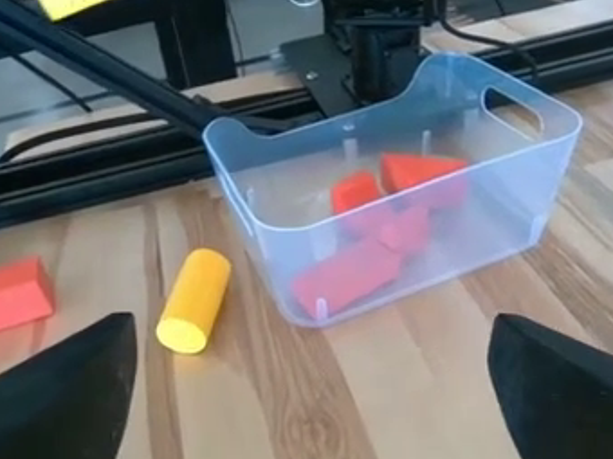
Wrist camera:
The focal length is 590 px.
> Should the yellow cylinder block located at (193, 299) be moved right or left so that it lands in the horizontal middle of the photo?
right
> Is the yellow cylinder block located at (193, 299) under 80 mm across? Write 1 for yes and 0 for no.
1
